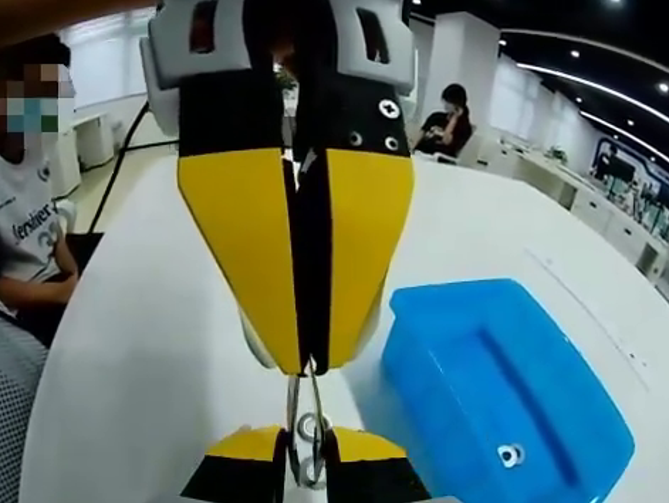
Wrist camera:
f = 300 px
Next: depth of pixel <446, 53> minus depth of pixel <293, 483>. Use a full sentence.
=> Relative to the camera, pixel <446, 53> is deeper than pixel <293, 483> by 127.7 inches.
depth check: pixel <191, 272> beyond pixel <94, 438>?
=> Yep.
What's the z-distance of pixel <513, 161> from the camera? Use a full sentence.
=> The distance from the camera to pixel <513, 161> is 103.9 inches.
